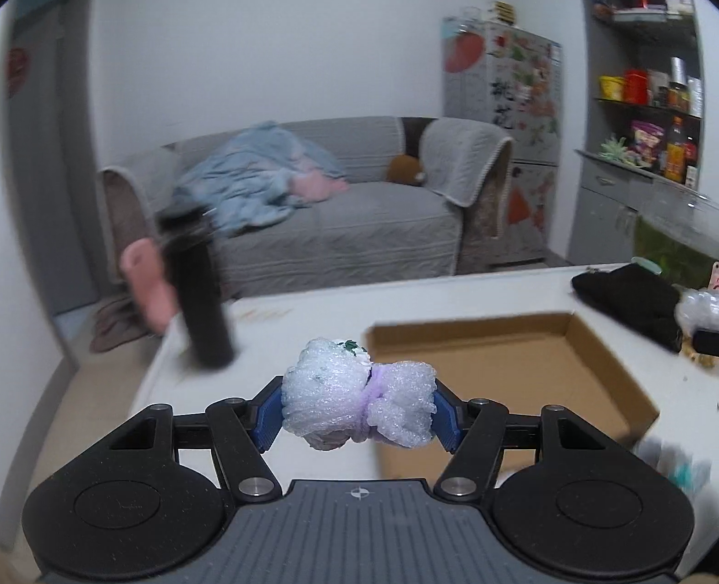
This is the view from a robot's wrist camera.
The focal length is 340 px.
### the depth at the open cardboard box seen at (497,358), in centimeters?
45.2

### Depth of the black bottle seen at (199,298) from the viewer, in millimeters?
396

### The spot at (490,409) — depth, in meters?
0.096

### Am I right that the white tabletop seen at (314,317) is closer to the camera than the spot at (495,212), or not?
yes

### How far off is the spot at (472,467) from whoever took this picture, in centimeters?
6.6

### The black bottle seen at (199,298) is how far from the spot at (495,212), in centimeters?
132.8

